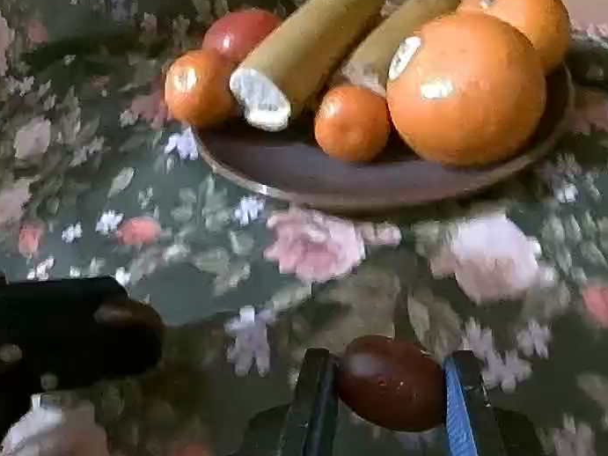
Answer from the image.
- For the dark plate @ (312, 172) to reach the big orange @ (466, 88), which vertical direction in the image does it need to move?
- up
- If the red fruit @ (240, 31) stays put, which way does the big orange @ (466, 88) go to reach it, right or left?
- left
- To reach the big orange @ (466, 88), does the dark plate @ (312, 172) need to go left or right, judging by the image?
- right
- Can you tell me if the big orange @ (466, 88) is narrow enough for a gripper that opens to 10 cm?
- yes
- Please state whether the red fruit @ (240, 31) is down or up from the dark plate @ (312, 172) in the image frame.
- up
